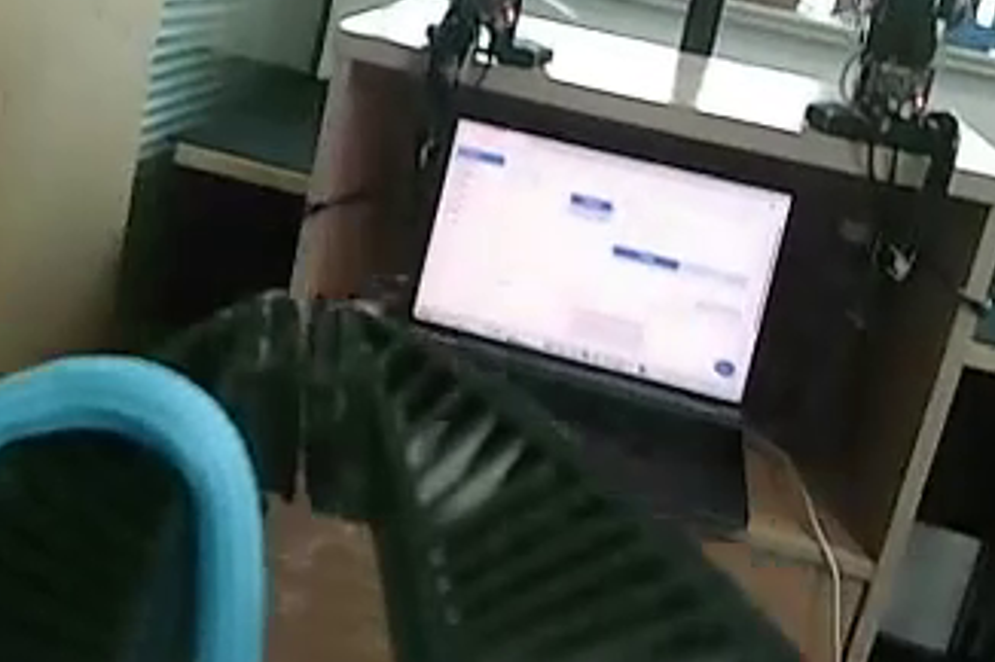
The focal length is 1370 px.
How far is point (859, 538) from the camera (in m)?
1.449
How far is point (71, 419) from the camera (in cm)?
11.3
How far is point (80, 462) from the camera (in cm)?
10.9
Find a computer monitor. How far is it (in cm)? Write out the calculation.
Position in the image: (587, 257)
Edge pixels: (436, 221), (765, 300)
Apparent span = √((765 - 436)² + (300 - 221)²) = 338 px
Actual span ≈ 38.5 cm
Distance = focal length · actual span / apparent span = 1370 · 38.5 / 338 = 156.1 cm
